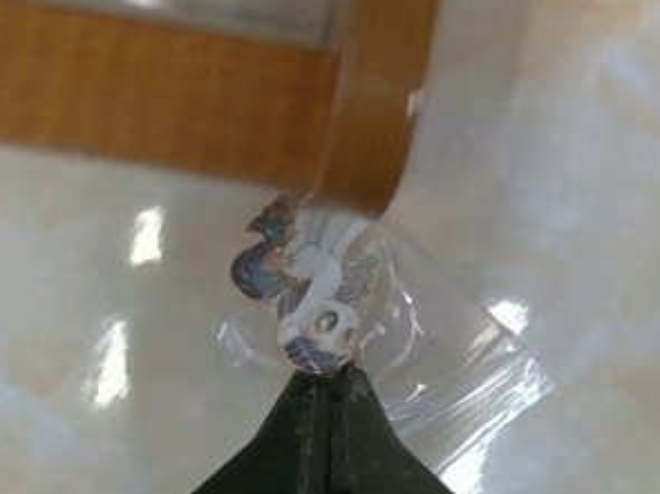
Operator: How far is the point at (14, 329) from me, looking through this camera? Measure in millimeters. Return JSON.
Robot: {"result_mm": 146}
Operator: How much is the distance from the point at (14, 329) to the point at (274, 135)? Measure in millimeters. Return JSON.
Robot: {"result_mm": 59}
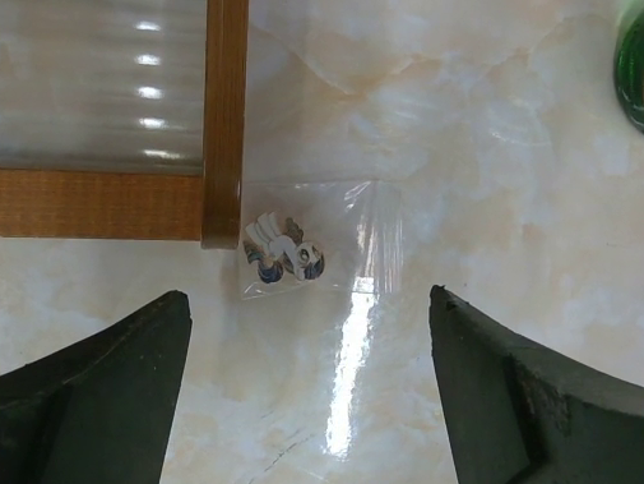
Operator: How far is the point at (230, 185) from me, looking through this camera? Measure in millimeters. Return JSON.
Robot: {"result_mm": 138}
Operator: How much is the distance from the point at (230, 185) to the point at (297, 160)? Measure in millimeters. Return JSON.
Robot: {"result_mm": 45}
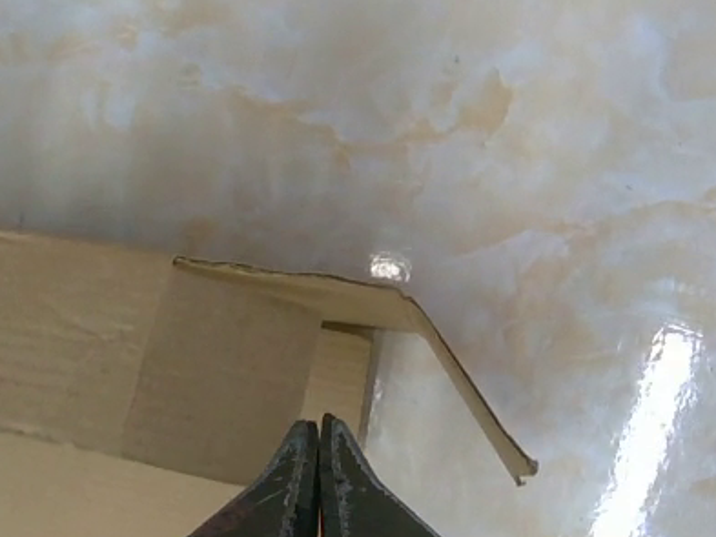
Operator: How far is the point at (204, 386) from me, looking through this camera? Measure in millimeters. Return JSON.
Robot: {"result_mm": 163}
Operator: How much is the distance from the point at (498, 239) to the point at (618, 243)? Measure in millimeters. Return JSON.
Robot: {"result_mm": 39}
